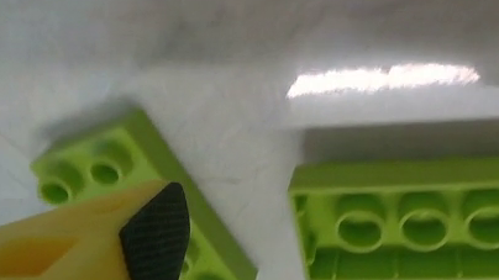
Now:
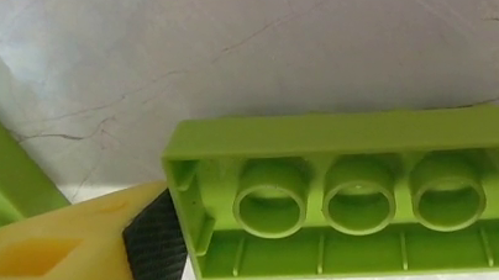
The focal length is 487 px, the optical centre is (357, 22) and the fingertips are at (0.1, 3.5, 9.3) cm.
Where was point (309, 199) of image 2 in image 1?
[387, 223]
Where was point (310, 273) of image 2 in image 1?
[389, 279]
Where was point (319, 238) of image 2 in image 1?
[394, 254]
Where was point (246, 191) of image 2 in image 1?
[343, 217]
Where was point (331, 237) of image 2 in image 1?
[405, 253]
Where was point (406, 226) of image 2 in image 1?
[461, 245]
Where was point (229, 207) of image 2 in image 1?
[330, 228]
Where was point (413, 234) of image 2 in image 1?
[466, 252]
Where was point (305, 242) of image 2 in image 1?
[384, 257]
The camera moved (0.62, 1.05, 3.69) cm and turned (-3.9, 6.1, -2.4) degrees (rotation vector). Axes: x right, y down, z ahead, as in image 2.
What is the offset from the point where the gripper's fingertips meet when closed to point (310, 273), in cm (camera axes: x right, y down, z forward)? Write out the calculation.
Same point in image 1: (389, 279)
Lens distortion: small
With the camera's turn undone = (389, 279) rotated by (3.9, -6.1, 2.4) degrees = (327, 238)
Parallax in y = 238 - 273 = -35 px
Pixels from centre = 238 - 22 = 216 px
Depth = (focal length * move down - pixels from centre * move ahead) / parallax = (487 * 1.05 - 216 * 3.69) / (-35) = (511.35 - 797.04) / (-35) = -285.69 / (-35) = 8.2 cm
Right of the camera = (x - centre x) * depth / focal length = (310 - 357) * 8.2 / 487 = -0.8 cm
Down from the camera = (y - centre y) * depth / focal length = (273 - 22) * 8.2 / 487 = 4.2 cm
Offset = (right, down, depth) - fingertips = (-0.8, 4.2, 8.2) - (0.1, 3.5, 9.3) = (-0.9, 0.7, -1.1) cm
Between the fingers? yes
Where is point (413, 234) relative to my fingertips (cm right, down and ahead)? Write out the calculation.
Same point in image 1: (466, 252)
Lens distortion: small
With the camera's turn undone = (466, 252) rotated by (3.9, -6.1, 2.4) degrees = (402, 212)
Parallax in y = 212 - 234 = -22 px
Pixels from centre = 212 - 22 = 190 px
Depth = (focal length * move down - pixels from centre * move ahead) / parallax = (487 * 1.05 - 190 * 3.69) / (-22) = (511.35 - 701.1) / (-22) = -189.75 / (-22) = 8.6 cm
Right of the camera = (x - centre x) * depth / focal length = (413 - 357) * 8.6 / 487 = 1.0 cm
Down from the camera = (y - centre y) * depth / focal length = (234 - 22) * 8.6 / 487 = 3.7 cm
Offset = (right, down, depth) - fingertips = (1.0, 3.7, 8.6) - (0.1, 3.5, 9.3) = (0.9, 0.2, -0.7) cm
Between the fingers? yes
